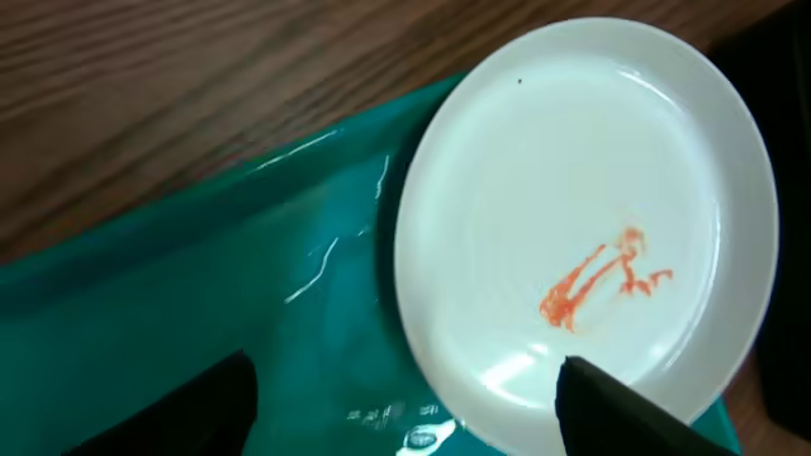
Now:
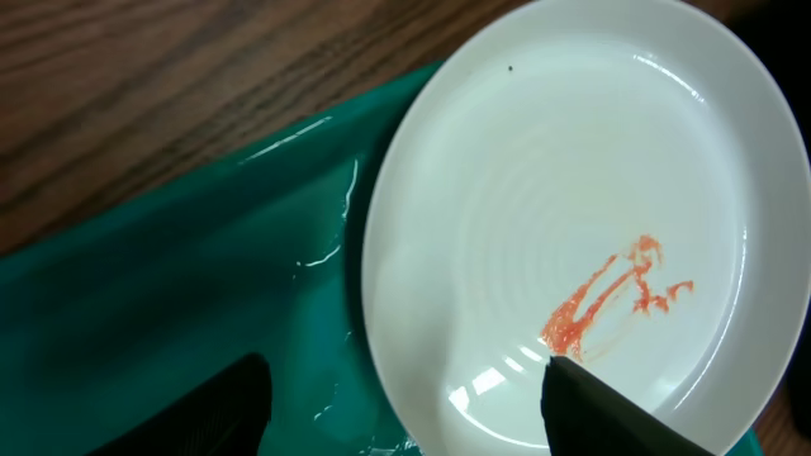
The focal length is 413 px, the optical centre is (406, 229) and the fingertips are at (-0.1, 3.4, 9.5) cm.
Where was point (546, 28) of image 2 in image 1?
[551, 49]
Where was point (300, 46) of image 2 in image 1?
[345, 57]
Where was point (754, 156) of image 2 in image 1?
[727, 163]
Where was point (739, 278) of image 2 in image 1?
[713, 267]
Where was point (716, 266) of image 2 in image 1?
[693, 257]
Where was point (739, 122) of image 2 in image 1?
[714, 133]
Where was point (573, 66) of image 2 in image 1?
[573, 81]
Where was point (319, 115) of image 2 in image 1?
[361, 115]
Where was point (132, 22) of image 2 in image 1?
[214, 34]
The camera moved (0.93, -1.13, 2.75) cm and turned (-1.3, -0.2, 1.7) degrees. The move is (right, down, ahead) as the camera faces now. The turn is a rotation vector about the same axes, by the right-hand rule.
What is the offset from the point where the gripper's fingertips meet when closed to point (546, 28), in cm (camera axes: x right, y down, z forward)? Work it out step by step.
In image 1: (551, 49)
Lens distortion: small
Without the rotation = (551, 49) rotated by (1.3, 0.2, -1.7) degrees = (549, 33)
Parallax in y = 33 - 28 = 5 px, too small to triangulate
Depth ≈ 14.6 cm
Right of the camera = (x - centre x) × depth / focal length = (546 - 406) × 14.6 / 413 = 4.9 cm
Down from the camera = (y - centre y) × depth / focal length = (28 - 229) × 14.6 / 413 = -7.1 cm
Offset = (right, down, depth) - fingertips = (4.9, -7.1, 14.6) - (-0.1, 3.4, 9.5) = (5.0, -10.5, 5.1) cm
Would closing now pinch that exact spot? no
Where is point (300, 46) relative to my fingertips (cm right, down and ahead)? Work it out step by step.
In image 1: (345, 57)
Lens distortion: small
Without the rotation = (345, 57) rotated by (1.3, 0.2, -1.7) degrees = (341, 48)
Parallax in x = 341 - 300 = 41 px
Pixels from centre = 341 - 406 = -65 px
Depth = (focal length × move right - pixels from centre × move ahead) / parallax = (413 × 0.93 - (-65) × 2.75) / 41 = (384.09 - (-178.75)) / 41 = 562.84 / 41 = 13.7 cm
Right of the camera = (x - centre x) × depth / focal length = (300 - 406) × 13.7 / 413 = -3.5 cm
Down from the camera = (y - centre y) × depth / focal length = (46 - 229) × 13.7 / 413 = -6.1 cm
Offset = (right, down, depth) - fingertips = (-3.5, -6.1, 13.7) - (-0.1, 3.4, 9.5) = (-3.4, -9.5, 4.2) cm
Would closing now pinch that exact spot? no
